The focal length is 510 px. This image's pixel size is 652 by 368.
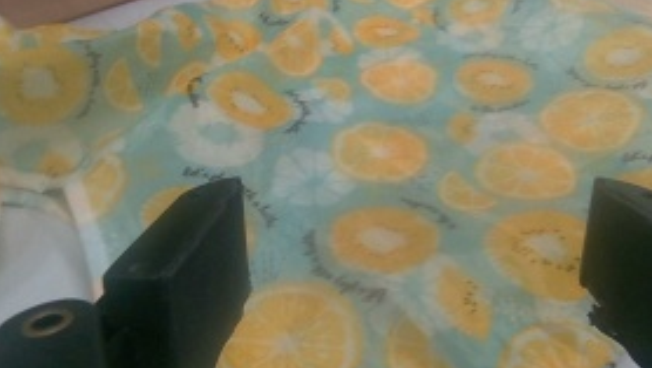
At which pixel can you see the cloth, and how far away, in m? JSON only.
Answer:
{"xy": [437, 158], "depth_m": 0.261}

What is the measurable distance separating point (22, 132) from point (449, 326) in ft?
0.727

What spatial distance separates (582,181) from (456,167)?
2.45 inches

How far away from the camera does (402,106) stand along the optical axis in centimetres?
29.4

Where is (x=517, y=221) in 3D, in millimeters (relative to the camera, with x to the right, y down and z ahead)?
(87, 17, 226)

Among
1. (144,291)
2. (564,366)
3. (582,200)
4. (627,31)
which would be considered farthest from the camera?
(627,31)

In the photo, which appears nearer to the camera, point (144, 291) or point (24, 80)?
point (144, 291)

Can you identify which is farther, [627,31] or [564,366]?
[627,31]

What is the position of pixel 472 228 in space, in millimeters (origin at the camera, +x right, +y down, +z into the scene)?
(66, 20, 225)

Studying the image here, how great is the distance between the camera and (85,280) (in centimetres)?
22.6

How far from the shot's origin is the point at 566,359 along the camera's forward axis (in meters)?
0.179

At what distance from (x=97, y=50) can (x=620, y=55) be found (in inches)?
11.94

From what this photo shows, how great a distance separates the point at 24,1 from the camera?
0.369 metres

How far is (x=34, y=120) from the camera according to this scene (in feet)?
0.865

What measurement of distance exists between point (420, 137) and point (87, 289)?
0.571 feet

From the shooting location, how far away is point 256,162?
257 mm

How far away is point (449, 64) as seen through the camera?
1.049 ft

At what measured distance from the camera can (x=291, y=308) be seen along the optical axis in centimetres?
20.1
